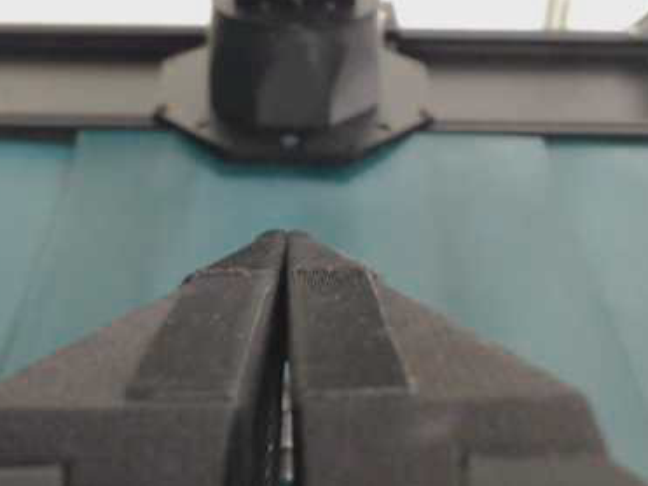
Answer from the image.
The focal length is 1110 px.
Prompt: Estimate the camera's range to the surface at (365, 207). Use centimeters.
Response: I'd say 66 cm.

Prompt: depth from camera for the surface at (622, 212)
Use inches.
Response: 27 in, roughly.

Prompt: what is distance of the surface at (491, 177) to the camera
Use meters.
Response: Somewhere near 0.70 m.

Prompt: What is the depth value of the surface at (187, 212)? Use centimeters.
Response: About 65 cm from the camera.

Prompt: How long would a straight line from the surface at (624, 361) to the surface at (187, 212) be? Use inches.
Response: 10 in or so.

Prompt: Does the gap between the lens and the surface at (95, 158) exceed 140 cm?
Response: no

